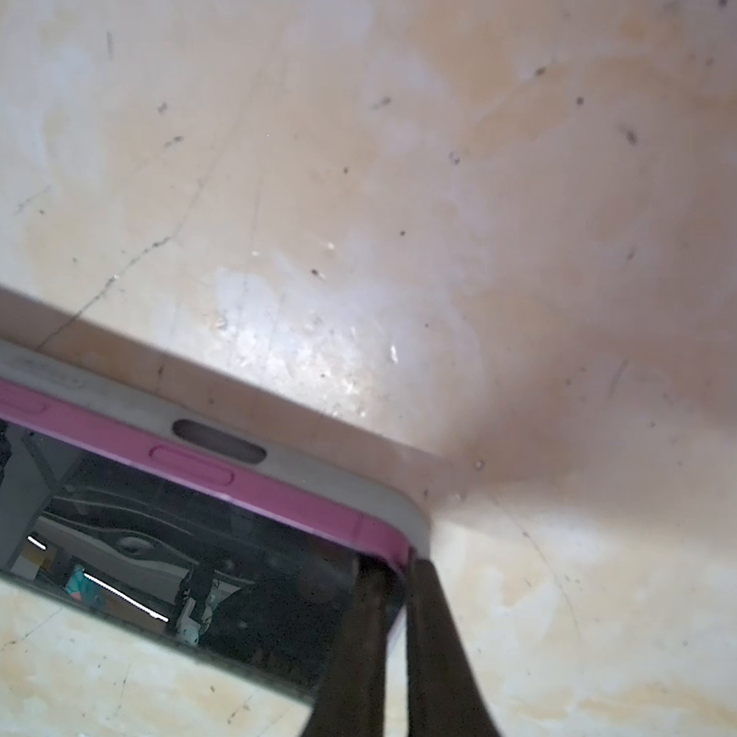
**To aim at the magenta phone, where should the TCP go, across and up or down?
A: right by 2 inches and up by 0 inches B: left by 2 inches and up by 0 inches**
B

